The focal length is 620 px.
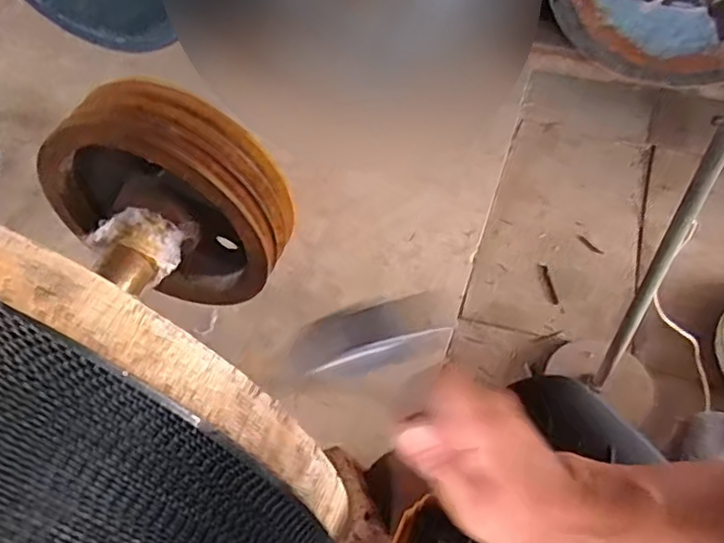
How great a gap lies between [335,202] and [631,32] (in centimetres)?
71.1

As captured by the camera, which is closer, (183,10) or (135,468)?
(135,468)

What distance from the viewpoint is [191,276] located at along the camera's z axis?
32.95 inches

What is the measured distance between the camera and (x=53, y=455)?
308 mm

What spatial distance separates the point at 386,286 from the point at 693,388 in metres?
0.56

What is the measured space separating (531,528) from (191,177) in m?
0.46

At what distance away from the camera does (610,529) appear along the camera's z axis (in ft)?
1.20

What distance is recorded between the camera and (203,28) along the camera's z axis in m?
1.58

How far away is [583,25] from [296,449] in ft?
3.94

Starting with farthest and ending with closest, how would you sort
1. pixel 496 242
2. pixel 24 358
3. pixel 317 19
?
pixel 317 19, pixel 496 242, pixel 24 358

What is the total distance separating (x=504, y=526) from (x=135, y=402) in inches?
8.74

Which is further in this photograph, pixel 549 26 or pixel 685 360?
pixel 549 26

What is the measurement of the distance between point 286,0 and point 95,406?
1495mm

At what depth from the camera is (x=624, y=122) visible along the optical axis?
140.2cm

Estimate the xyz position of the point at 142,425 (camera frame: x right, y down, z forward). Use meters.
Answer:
(-0.120, 0.084, 0.338)

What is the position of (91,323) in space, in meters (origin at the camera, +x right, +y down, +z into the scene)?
(-0.149, 0.029, 0.341)

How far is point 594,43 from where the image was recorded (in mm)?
1332

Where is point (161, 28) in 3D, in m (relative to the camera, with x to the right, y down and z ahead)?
(-0.490, -0.593, 1.506)

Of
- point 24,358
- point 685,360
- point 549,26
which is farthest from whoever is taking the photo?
point 549,26

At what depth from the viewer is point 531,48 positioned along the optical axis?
4.922 feet

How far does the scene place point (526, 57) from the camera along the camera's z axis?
1.52 meters

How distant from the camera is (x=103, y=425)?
0.33m

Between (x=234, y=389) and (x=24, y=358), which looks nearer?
(x=24, y=358)
